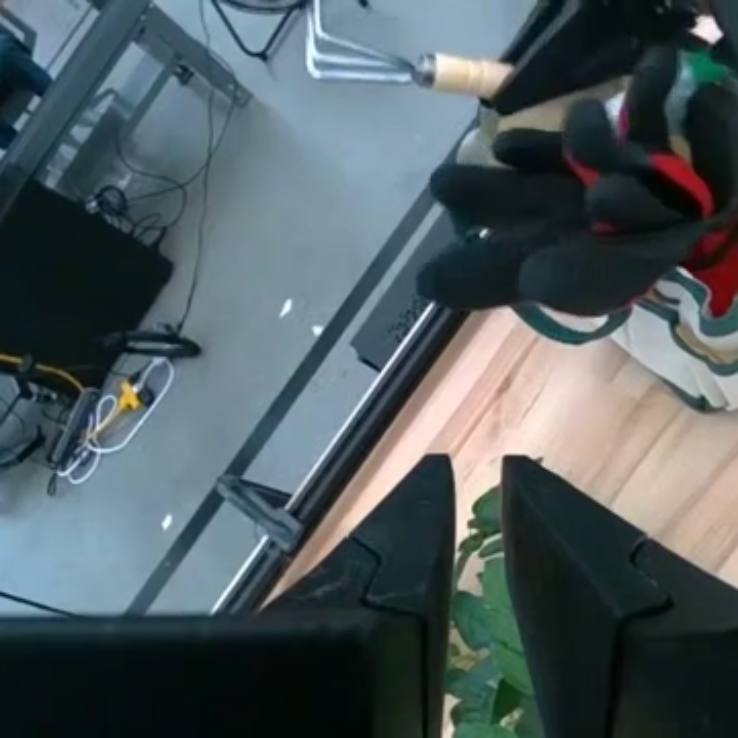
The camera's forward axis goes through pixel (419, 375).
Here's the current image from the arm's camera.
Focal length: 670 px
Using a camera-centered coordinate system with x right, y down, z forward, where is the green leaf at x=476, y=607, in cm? (2.6, 10.8, 30.8)
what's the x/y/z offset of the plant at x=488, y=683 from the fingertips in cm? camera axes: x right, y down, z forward (1.9, 11.3, 17.4)
